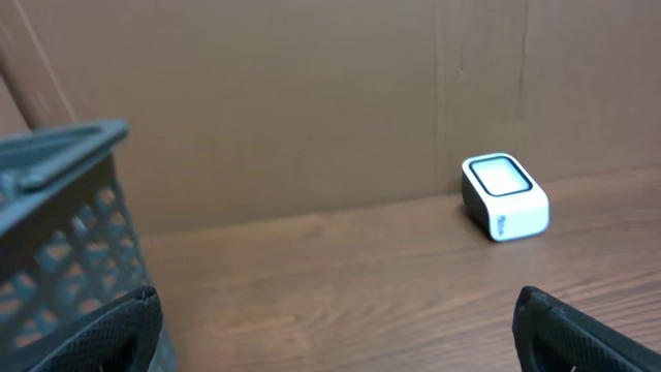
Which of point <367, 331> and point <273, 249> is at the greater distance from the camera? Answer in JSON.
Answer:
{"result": "point <273, 249>"}
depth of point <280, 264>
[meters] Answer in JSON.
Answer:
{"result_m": 0.528}
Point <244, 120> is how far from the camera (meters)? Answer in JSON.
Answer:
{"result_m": 0.595}
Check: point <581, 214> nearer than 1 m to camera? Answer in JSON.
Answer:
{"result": true}
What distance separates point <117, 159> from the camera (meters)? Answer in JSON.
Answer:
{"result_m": 0.633}
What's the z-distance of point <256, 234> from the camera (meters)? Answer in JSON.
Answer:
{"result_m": 0.619}
